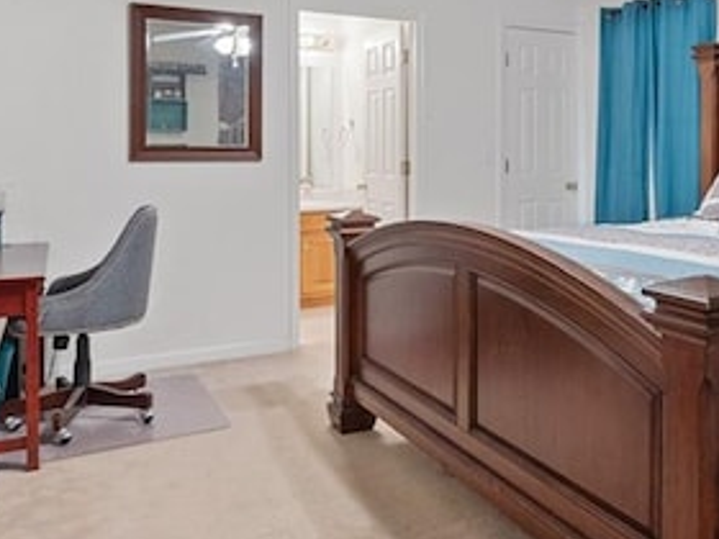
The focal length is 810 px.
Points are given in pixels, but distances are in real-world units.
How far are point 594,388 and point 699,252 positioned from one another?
1.00 metres

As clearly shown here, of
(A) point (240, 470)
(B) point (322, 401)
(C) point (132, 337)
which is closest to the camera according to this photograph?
(A) point (240, 470)

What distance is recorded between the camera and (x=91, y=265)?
457 cm

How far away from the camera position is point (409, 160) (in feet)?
17.2

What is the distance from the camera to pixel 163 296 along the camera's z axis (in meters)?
4.72

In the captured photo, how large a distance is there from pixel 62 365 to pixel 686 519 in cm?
361

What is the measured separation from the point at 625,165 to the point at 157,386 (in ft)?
9.93

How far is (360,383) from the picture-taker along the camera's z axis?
135 inches

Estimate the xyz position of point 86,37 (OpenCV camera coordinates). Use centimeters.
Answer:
(-140, -123, 439)

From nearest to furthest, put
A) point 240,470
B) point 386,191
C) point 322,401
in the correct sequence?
point 240,470, point 322,401, point 386,191

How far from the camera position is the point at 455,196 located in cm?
532

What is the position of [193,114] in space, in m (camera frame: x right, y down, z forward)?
(-0.90, -0.88, 4.63)

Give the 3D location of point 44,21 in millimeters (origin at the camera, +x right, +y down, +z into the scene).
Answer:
(-1573, -1279, 4309)

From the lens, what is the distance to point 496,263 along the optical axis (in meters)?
2.40

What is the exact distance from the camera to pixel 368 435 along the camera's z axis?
11.4ft

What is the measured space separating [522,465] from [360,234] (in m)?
1.37

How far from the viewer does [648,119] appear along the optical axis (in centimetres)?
480

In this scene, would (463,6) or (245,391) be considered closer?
(245,391)

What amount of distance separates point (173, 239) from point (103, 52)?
3.49ft

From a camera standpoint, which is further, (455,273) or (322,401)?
(322,401)

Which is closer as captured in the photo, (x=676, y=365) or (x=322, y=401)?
(x=676, y=365)

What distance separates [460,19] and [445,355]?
308 centimetres

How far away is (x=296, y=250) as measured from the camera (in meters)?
5.00
